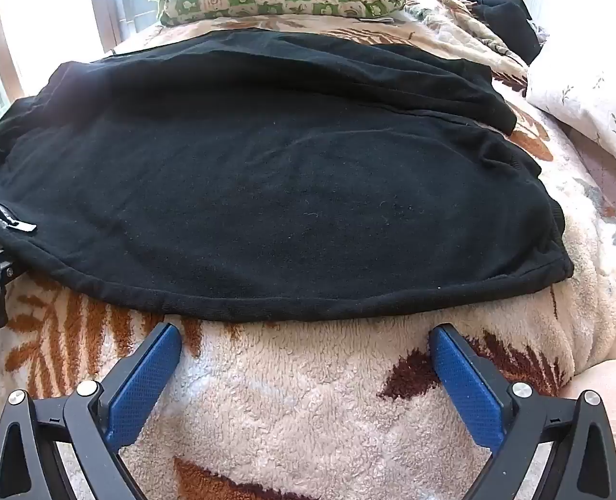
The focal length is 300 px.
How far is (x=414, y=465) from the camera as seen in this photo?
7.8 cm

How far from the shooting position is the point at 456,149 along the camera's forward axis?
165 millimetres

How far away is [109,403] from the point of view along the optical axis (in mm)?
58

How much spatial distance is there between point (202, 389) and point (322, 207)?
9.4 cm

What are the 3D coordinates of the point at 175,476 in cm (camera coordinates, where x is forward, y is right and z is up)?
(7.1, -4.5, -7.9)

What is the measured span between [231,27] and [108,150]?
0.309 meters

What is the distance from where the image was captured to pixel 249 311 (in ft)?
0.356

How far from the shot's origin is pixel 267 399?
0.302 feet

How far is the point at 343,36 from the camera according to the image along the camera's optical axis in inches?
12.11

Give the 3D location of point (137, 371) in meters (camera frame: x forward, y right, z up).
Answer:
(0.074, -0.052, -0.038)

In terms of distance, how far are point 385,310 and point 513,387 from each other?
5.6cm

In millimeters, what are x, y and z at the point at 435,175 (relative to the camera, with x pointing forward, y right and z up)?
(151, 72, 41)

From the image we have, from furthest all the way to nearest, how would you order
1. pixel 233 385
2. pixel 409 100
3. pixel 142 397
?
pixel 409 100 → pixel 233 385 → pixel 142 397

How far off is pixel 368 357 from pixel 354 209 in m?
0.068

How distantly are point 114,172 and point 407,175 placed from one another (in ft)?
0.565

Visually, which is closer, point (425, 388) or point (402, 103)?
point (425, 388)

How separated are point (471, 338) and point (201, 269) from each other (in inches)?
4.61

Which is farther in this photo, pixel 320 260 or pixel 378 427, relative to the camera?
pixel 320 260

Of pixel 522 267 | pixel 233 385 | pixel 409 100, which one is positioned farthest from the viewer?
pixel 409 100

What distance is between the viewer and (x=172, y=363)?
95 millimetres

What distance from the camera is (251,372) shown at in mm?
98

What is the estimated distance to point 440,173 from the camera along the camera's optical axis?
0.498ft

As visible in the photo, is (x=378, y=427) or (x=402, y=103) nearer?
(x=378, y=427)
